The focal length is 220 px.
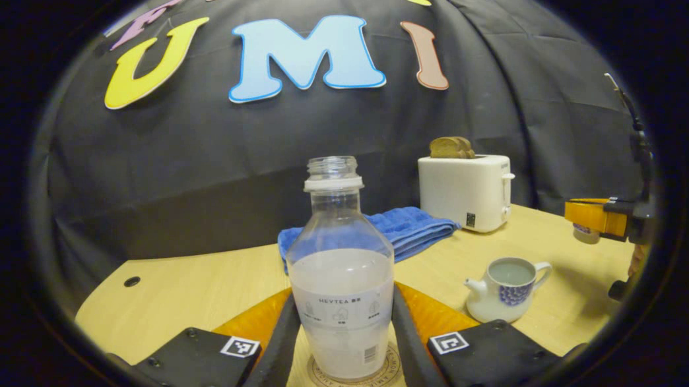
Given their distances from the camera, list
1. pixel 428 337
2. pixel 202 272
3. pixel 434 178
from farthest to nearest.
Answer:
pixel 434 178, pixel 202 272, pixel 428 337

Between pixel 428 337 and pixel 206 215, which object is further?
pixel 206 215

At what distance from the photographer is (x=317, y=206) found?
0.112 m

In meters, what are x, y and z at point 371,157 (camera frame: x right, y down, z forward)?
(0.059, -0.091, 0.457)

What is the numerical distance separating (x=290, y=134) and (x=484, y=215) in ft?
1.402

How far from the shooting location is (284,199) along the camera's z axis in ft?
1.404

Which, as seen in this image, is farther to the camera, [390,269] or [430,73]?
[430,73]

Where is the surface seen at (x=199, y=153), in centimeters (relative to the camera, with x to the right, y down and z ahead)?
(-31.0, -9.9, 36.9)

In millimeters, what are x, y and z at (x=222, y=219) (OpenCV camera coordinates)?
(-268, 64, 407)

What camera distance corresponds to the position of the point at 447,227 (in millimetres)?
354

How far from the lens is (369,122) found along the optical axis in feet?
1.455

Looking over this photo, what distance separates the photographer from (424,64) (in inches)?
17.53

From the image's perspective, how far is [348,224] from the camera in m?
0.107

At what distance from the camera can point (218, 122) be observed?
14.40 inches

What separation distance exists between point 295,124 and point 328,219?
36.2cm

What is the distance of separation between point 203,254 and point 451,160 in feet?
1.948

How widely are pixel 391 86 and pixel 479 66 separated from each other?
321mm

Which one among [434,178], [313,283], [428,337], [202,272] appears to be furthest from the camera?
[434,178]

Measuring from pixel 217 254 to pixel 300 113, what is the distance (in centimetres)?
39.6

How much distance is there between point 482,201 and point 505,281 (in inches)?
9.42

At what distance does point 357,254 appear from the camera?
9.7 cm

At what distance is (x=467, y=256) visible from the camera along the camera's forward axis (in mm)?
269

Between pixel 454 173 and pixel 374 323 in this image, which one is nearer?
pixel 374 323
